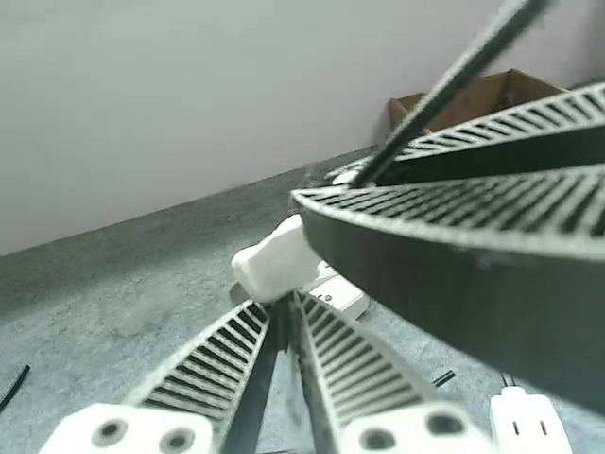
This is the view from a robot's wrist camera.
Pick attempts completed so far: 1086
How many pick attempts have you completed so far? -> 1086 pick attempts
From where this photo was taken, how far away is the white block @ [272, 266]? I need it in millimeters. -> 112 millimeters.
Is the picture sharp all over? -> No, it is somewhat soft, and the closest things are blurry.
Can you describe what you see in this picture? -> Ribbed gripper fingers are in front of a white object on a grey speckled surface, with a large dark ribbed object on the right, a white piece with slots at the lower right and an open cardboard box in the background.
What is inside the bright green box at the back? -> The box at the back is brown cardboard, not bright green, and its contents can't be seen.
